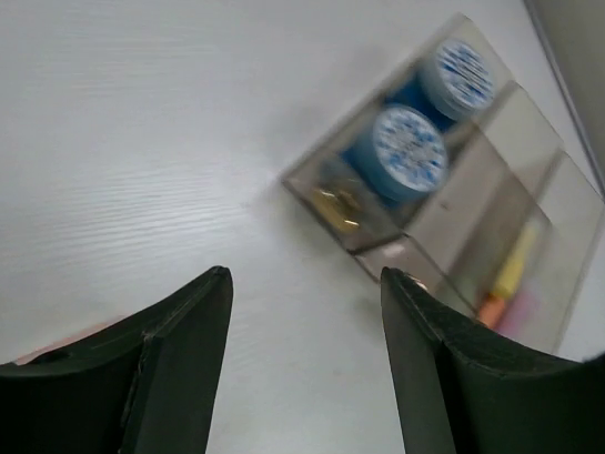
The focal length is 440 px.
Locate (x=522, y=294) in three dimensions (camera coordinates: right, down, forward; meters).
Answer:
(0.200, 0.062, 0.384)

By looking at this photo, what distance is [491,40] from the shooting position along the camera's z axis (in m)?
0.50

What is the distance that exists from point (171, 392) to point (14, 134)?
0.23 metres

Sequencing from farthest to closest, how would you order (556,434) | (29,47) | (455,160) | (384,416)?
(455,160), (384,416), (29,47), (556,434)

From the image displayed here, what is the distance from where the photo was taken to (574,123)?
21.62 inches

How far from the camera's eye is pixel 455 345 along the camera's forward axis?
78 millimetres

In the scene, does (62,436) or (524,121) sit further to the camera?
(524,121)

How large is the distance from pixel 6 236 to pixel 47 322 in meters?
0.05

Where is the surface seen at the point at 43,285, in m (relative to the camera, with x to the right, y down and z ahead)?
(-0.138, 0.031, 0.237)

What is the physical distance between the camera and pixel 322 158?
0.28m

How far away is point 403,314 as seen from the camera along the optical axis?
0.347 feet

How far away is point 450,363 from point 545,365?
1.5 cm

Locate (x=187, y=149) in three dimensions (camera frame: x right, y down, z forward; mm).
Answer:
(-77, -52, 294)

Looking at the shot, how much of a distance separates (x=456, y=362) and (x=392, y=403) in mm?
273

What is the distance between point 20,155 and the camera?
0.815ft

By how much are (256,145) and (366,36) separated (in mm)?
175

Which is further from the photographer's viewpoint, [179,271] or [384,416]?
[384,416]

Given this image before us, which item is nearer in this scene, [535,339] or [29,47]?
[29,47]

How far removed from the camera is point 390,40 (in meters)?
0.42

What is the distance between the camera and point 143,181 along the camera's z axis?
0.904 feet

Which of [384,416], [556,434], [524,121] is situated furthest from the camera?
[524,121]

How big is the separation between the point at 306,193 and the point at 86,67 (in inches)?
6.42

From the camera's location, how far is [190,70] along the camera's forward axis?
311 mm
